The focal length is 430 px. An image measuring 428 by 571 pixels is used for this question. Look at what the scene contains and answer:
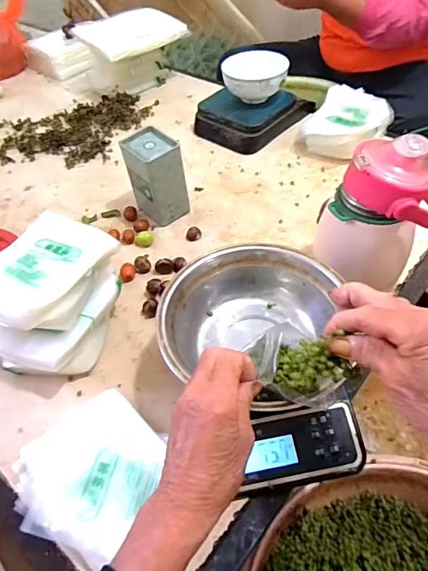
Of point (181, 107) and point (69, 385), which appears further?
point (181, 107)

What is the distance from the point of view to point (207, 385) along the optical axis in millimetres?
295

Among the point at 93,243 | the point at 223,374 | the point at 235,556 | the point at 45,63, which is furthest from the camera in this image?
the point at 45,63

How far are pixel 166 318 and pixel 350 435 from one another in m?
0.211

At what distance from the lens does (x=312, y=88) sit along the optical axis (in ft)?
3.710

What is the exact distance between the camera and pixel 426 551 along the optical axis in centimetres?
54.1

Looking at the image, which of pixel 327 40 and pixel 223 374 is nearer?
pixel 223 374

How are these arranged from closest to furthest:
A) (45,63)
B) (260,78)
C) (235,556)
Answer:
1. (235,556)
2. (260,78)
3. (45,63)

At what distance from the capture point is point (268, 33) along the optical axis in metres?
1.501

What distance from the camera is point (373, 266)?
495mm

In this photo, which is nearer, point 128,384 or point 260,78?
point 128,384

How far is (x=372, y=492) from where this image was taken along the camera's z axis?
56.9 cm

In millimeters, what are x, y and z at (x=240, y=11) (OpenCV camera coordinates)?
(95, -995, 1529)

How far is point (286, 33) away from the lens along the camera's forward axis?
1.465 meters

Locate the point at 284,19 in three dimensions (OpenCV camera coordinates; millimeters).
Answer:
(238, -903, 1435)

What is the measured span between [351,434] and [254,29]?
148.3 centimetres

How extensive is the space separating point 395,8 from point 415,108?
0.240m

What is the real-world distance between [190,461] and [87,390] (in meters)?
0.245

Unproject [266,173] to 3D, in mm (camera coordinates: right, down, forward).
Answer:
(90, -195, 736)

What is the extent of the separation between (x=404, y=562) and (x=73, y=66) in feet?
3.826

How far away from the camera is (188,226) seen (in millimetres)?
656

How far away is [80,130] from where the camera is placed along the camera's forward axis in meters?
0.851
